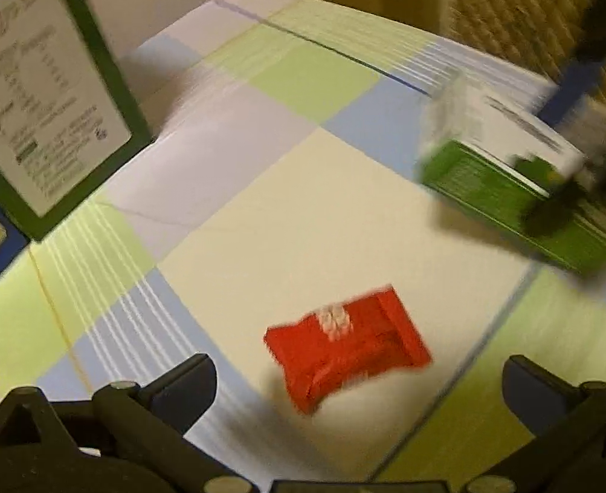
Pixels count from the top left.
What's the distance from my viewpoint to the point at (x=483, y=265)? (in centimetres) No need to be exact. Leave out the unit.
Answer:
22
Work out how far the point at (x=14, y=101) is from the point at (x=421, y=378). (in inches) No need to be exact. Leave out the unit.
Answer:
11
